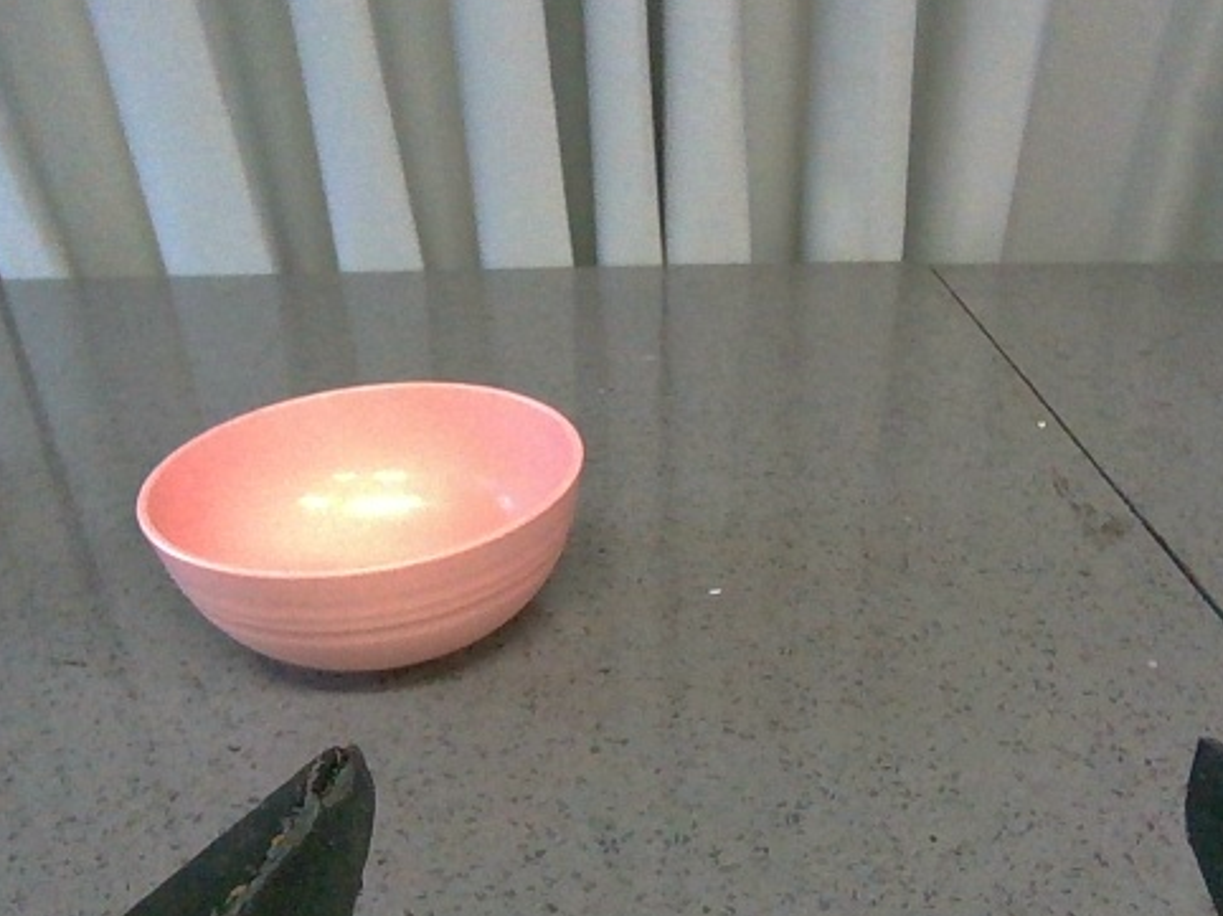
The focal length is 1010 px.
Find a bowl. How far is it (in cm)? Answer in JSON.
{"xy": [364, 521], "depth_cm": 37.9}
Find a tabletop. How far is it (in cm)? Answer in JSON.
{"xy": [1150, 529], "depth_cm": 39.4}
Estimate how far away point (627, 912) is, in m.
0.239
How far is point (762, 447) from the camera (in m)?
0.460
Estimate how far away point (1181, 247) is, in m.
0.755
